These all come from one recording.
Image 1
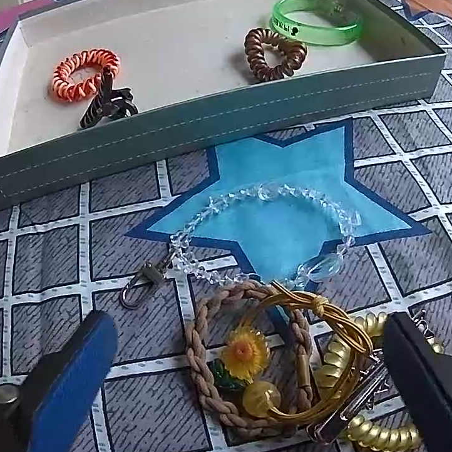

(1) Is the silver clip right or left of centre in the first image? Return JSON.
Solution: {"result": "right"}
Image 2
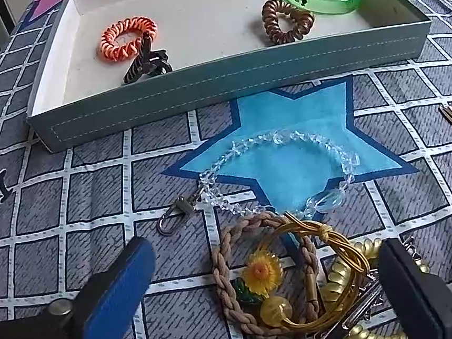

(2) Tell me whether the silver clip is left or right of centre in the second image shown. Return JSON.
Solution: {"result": "right"}
